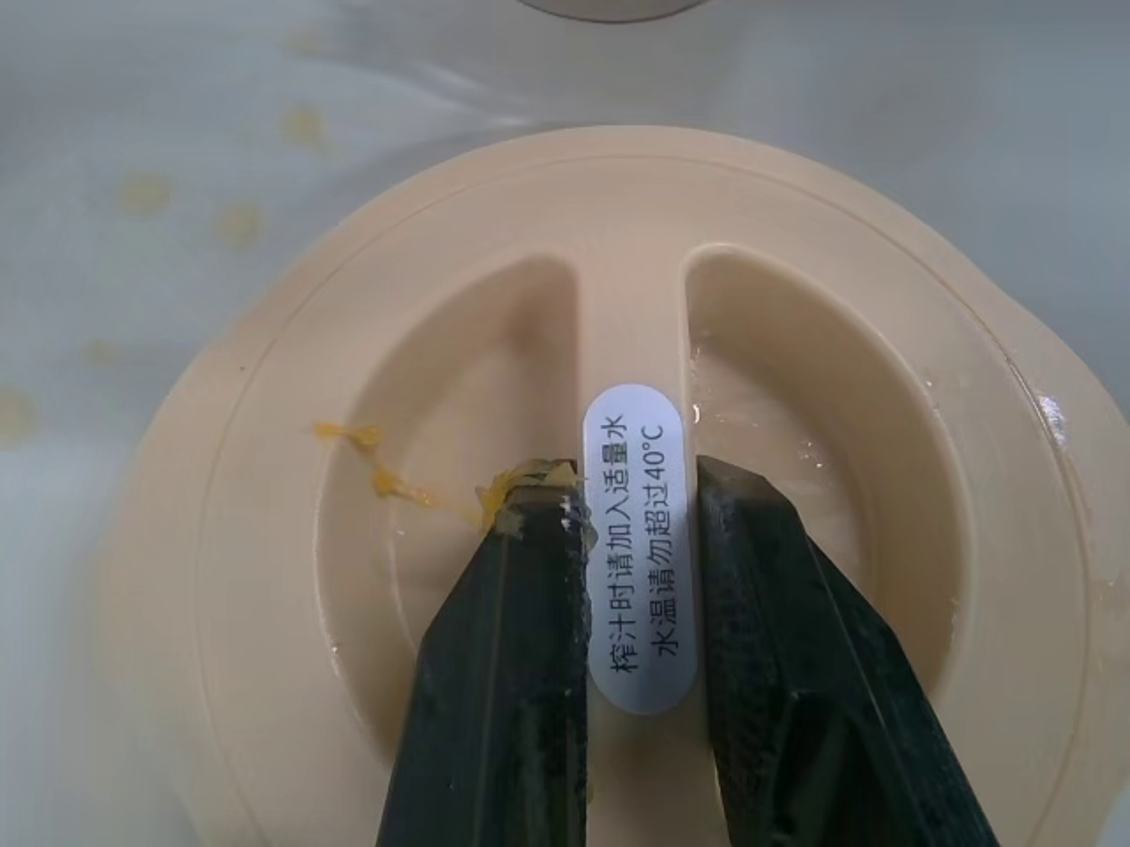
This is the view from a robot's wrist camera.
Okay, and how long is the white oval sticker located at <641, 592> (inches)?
I'd guess 1.7 in.
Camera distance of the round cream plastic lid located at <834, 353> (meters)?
That's 0.110 m.
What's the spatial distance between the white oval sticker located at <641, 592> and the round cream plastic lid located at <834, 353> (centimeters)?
Looks like 5.2 cm.
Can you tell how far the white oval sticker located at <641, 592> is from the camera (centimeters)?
Roughly 8.5 cm.
